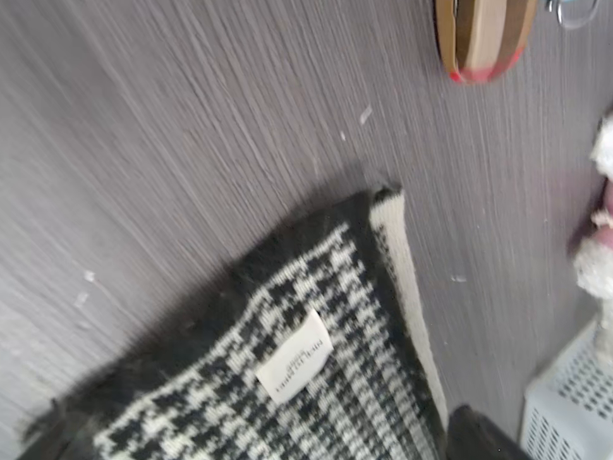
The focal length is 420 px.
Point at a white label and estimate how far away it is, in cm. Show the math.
Location: (301, 354)
Opposite edges: (268, 393), (325, 328)
Apparent size = sqrt((325 - 268)^2 + (393 - 328)^2) = 86 px
True size: about 5.0 cm
Depth = focal length * true size / apparent size = 420 * 5.0 / 86 = 24.4 cm
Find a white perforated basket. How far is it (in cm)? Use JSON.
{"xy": [588, 414], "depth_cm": 46.9}
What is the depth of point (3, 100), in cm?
14.4
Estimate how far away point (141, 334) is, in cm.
20.3
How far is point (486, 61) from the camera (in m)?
0.230
